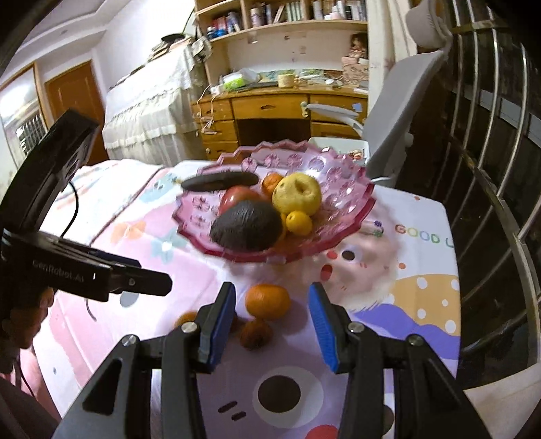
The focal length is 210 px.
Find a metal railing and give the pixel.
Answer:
(501,195)

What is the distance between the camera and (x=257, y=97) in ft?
3.501

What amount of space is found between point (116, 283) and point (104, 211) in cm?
83.9

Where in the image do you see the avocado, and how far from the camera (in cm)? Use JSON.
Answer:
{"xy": [246, 226], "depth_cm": 19.0}

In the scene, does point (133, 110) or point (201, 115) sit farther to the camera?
point (133, 110)

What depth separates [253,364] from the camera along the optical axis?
171 millimetres

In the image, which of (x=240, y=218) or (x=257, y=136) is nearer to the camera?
(x=240, y=218)

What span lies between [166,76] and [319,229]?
1.730 meters

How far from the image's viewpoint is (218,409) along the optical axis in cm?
13.5

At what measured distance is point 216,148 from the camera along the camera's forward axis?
4.698 feet

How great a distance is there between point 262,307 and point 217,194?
0.703 feet

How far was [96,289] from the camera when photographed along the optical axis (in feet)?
0.257

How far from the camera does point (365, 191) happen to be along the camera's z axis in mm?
246

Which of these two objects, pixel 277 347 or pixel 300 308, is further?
pixel 300 308

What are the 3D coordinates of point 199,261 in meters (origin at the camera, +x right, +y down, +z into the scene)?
(-0.100, 0.058, 0.280)

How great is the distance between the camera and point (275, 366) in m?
0.168

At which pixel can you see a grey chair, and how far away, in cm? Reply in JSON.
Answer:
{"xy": [400, 110], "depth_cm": 33.2}

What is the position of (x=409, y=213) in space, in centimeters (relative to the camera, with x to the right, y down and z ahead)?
(23.4, -1.3, 29.8)

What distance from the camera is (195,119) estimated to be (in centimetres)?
131.6

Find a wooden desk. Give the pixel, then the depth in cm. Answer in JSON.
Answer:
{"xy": [271, 107], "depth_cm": 107.8}

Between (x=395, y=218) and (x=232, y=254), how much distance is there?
26.0 centimetres
